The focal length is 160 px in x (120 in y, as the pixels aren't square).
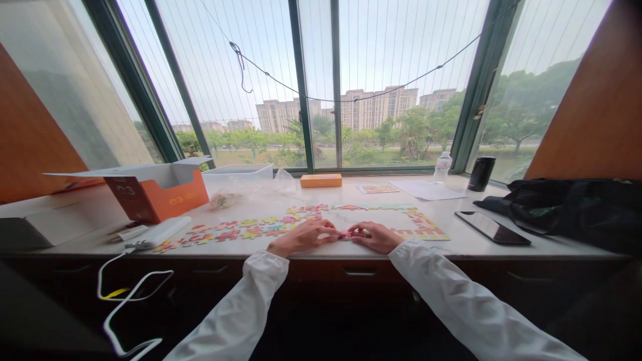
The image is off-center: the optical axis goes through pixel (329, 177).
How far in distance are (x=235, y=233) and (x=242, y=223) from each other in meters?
0.06

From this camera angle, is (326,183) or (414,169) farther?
(414,169)

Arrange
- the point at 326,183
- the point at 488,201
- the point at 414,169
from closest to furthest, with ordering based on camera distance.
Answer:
the point at 488,201 → the point at 326,183 → the point at 414,169

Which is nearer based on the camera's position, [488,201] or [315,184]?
[488,201]

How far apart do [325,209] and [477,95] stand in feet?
3.77

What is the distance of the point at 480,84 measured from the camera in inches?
33.11

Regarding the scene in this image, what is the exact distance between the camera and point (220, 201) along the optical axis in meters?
0.65

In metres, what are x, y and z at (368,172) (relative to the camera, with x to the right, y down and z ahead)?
(0.273, -0.049, 1.111)

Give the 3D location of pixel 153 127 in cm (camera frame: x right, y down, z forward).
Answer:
(-107.1, -40.9, 96.4)

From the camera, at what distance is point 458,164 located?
1052 mm

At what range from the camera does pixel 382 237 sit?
0.37m

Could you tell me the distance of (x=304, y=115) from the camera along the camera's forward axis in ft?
2.94

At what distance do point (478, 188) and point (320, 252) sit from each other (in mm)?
825

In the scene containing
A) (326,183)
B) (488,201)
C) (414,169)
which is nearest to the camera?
(488,201)

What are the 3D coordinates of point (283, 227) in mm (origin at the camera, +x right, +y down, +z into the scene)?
(-140, 206, 492)

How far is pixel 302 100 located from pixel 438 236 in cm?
97.5

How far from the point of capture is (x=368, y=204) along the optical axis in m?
0.63

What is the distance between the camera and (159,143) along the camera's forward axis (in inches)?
40.19

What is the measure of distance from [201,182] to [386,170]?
102.7 centimetres

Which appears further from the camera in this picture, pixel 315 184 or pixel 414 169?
pixel 414 169

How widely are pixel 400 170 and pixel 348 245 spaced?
850mm

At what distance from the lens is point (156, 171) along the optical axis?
2.178ft

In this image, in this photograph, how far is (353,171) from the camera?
1.12 m
